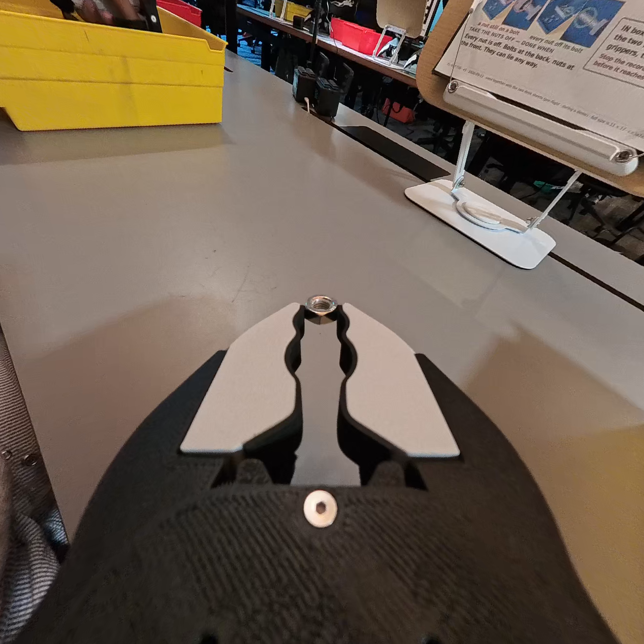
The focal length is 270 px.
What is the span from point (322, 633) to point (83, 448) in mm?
165

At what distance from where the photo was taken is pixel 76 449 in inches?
5.57

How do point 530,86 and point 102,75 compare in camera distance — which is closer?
point 530,86

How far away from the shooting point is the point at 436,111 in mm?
1640

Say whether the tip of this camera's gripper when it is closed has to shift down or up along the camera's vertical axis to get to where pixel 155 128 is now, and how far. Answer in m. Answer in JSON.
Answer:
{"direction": "up", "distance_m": 0.280}

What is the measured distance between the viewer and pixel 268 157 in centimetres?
42.3

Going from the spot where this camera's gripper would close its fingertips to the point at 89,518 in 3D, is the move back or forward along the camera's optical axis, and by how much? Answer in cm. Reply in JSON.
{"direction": "back", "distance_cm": 9.4}

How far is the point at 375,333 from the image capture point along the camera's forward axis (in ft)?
0.348

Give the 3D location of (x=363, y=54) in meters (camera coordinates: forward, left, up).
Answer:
(1.789, -0.274, 1.769)

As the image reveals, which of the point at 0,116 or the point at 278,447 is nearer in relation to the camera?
the point at 278,447

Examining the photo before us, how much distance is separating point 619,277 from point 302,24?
2682 millimetres

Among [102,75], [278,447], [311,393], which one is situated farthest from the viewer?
[102,75]

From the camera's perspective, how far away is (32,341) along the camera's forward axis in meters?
0.171

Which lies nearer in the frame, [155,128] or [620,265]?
[155,128]

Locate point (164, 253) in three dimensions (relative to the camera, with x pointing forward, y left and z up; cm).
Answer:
(24.5, 14.3, 6.2)

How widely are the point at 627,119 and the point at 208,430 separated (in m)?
0.427

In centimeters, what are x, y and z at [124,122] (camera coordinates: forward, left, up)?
(37.6, 27.5, 27.8)

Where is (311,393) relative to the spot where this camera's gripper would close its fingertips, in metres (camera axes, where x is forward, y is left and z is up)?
(0.044, 0.007, -0.057)

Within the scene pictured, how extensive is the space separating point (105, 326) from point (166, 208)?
0.161 metres

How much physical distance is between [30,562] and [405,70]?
92.84 inches

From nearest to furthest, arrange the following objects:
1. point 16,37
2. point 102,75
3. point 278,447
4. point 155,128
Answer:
point 278,447 < point 16,37 < point 102,75 < point 155,128

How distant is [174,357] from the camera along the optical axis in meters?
0.184

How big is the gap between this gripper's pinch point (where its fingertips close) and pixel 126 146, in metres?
0.395

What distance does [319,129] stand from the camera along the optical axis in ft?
1.860

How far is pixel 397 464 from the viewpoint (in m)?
0.062

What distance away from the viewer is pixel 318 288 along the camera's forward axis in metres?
0.258

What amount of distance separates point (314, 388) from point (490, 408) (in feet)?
0.464
